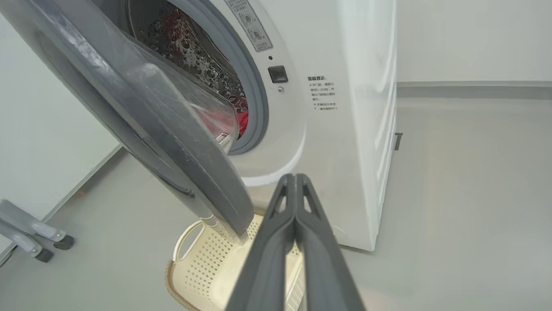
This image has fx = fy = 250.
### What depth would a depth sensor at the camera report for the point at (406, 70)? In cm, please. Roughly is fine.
82 cm

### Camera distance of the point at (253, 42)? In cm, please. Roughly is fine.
29 cm

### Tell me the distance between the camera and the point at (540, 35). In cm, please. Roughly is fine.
61 cm

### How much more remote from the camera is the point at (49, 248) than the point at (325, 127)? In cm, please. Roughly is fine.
57 cm

